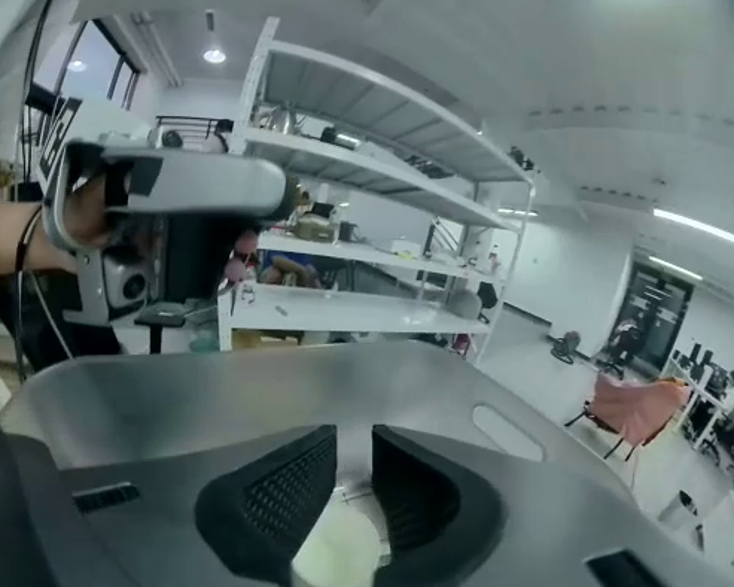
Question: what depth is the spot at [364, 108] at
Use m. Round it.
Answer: Around 1.2 meters

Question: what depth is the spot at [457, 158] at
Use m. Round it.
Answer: Around 1.6 meters

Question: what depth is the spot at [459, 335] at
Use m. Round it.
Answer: Around 2.2 meters

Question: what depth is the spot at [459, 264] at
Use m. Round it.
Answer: Around 1.7 meters

